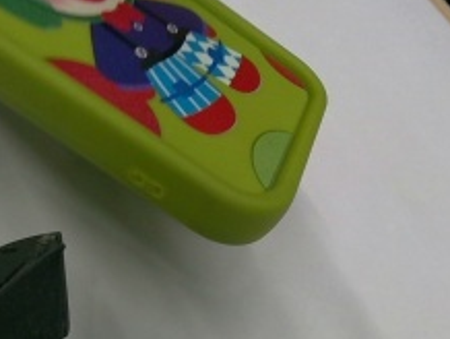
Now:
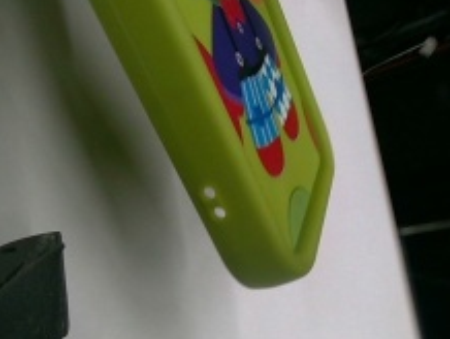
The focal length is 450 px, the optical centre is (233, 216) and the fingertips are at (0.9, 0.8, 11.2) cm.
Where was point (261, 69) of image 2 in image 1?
[180, 48]
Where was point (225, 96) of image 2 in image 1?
[116, 91]
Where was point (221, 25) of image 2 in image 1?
[107, 35]
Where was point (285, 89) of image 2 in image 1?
[229, 52]
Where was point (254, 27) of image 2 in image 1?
[163, 18]
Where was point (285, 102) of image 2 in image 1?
[230, 62]
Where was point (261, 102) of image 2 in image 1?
[184, 76]
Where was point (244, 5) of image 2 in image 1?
[143, 5]
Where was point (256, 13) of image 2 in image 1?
[166, 4]
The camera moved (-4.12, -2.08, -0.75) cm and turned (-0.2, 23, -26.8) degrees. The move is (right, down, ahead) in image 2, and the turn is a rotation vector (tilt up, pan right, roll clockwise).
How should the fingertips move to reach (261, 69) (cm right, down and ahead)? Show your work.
Same point in image 1: (180, 48)
Lens distortion: small
Without the rotation = (180, 48) rotated by (0.2, -23, 26.8) degrees = (81, -21)
Shift in x = 81 − 261 = -180 px
Pixels from centre = 81 − 233 = -152 px
Depth = (focal length × move right − pixels from centre × move ahead) ÷ shift = (450 × (-4.12) − (-152) × (-0.75)) ÷ (-180) = (-1854 − 114) ÷ (-180) = -1968 ÷ (-180) = 10.9 cm
Right of the camera = (x − centre x) × depth ÷ focal length = (261 − 233) × 10.9 ÷ 450 = 0.7 cm
Down from the camera = (y − centre y) × depth ÷ focal length = (69 − 216) × 10.9 ÷ 450 = -3.6 cm
Offset = (right, down, depth) − fingertips = (0.7, -3.6, 10.9) − (0.9, 0.8, 11.2) = (-0.2, -4.4, -0.3) cm
Between the fingers? no
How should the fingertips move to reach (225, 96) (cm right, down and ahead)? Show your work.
Same point in image 1: (116, 91)
Lens distortion: small
Without the rotation = (116, 91) rotated by (0.2, -23, 26.8) degrees = (-14, -26)
Shift in x = -14 − 225 = -239 px
Pixels from centre = -14 − 233 = -247 px
Depth = (focal length × move right − pixels from centre × move ahead) ÷ shift = (450 × (-4.12) − (-247) × (-0.75)) ÷ (-239) = (-1854 − 185.25) ÷ (-239) = -2039.25 ÷ (-239) = 8.5 cm
Right of the camera = (x − centre x) × depth ÷ focal length = (225 − 233) × 8.5 ÷ 450 = -0.2 cm
Down from the camera = (y − centre y) × depth ÷ focal length = (96 − 216) × 8.5 ÷ 450 = -2.3 cm
Offset = (right, down, depth) − fingertips = (-0.2, -2.3, 8.5) − (0.9, 0.8, 11.2) = (-1.1, -3.1, -2.7) cm
Between the fingers? no
